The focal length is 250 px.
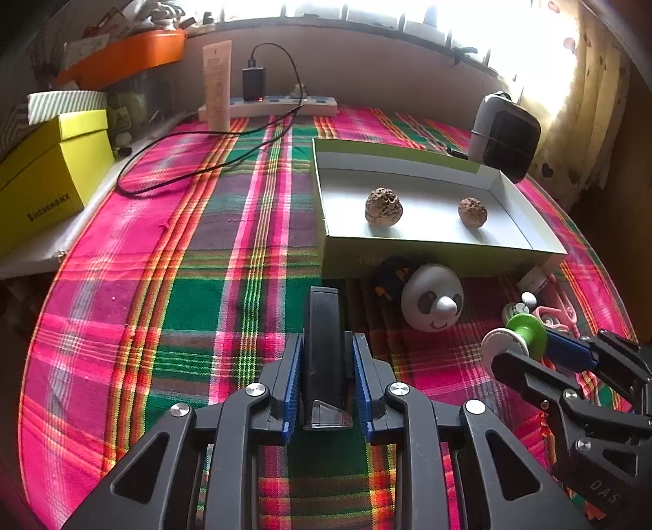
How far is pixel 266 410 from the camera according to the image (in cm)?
7.3

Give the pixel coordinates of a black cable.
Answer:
(196,171)

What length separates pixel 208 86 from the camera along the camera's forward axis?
0.244 m

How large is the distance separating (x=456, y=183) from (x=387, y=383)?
0.272 m

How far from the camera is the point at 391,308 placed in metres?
0.148

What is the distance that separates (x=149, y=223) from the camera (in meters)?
0.176

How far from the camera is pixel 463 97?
474 mm

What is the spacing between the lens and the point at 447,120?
528 millimetres

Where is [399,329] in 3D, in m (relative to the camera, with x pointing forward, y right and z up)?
(0.140, 0.043, -0.030)

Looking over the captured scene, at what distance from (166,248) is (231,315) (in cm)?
8.3

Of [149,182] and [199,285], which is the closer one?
[199,285]

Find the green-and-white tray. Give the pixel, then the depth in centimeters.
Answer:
(408, 253), 14.0 centimeters

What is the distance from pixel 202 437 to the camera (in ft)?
0.203

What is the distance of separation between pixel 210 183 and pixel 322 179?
110 mm

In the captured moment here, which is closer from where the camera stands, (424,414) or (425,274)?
(424,414)

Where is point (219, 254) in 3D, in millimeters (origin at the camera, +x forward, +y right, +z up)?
(162, -73, 16)

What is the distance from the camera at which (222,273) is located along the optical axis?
153mm

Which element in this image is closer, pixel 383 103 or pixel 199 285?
pixel 199 285

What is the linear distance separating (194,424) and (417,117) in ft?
2.197
